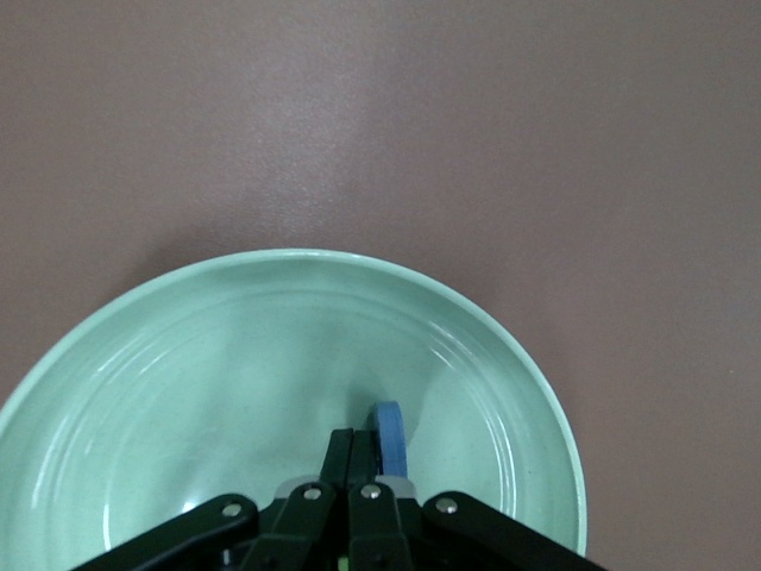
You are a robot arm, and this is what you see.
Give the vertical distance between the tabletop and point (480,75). Approx. 0.0cm
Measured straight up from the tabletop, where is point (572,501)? Approx. 2.4cm
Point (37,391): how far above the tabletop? Approx. 2.4cm
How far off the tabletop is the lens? Approx. 16.7cm
